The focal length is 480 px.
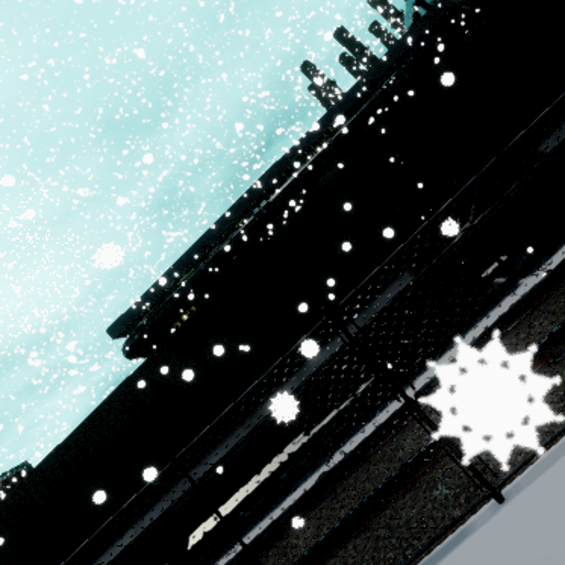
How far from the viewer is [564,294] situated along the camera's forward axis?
6775 mm

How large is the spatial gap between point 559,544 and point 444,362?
5.79 metres

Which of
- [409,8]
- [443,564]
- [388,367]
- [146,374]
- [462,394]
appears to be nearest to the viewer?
[462,394]

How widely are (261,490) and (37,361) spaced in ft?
24.7

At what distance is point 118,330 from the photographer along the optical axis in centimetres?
2922

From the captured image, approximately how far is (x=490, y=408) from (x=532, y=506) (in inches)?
167

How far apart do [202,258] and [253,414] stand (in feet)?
65.3

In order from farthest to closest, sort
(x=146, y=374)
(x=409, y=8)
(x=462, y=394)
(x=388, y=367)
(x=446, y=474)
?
(x=409, y=8)
(x=146, y=374)
(x=388, y=367)
(x=446, y=474)
(x=462, y=394)

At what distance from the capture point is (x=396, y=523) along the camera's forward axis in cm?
519

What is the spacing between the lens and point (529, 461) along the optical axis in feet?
13.7

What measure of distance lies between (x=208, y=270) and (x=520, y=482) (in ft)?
79.3

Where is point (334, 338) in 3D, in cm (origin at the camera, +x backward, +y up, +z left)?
(-985, -109, -105)

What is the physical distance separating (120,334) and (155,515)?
20.2 m

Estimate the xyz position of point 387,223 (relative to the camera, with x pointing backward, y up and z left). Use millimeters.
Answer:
(-9677, 1227, -2122)

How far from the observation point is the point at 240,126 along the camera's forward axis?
9996 millimetres

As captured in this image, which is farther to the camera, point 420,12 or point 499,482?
point 420,12

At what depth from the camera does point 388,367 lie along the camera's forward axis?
894 centimetres

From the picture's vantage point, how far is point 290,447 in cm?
1669

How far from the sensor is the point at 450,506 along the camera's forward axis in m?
4.71

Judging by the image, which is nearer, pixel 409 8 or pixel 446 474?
pixel 446 474

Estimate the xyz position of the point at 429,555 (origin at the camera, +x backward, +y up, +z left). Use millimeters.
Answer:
(-4471, -2423, -1324)

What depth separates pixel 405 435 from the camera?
287 inches

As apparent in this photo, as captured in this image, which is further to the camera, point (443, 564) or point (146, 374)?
point (146, 374)
